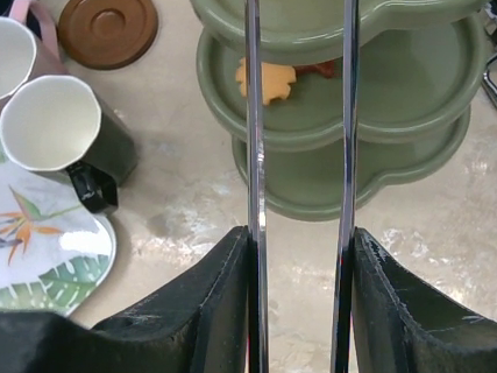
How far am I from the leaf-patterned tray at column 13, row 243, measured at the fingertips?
About 414 millimetres

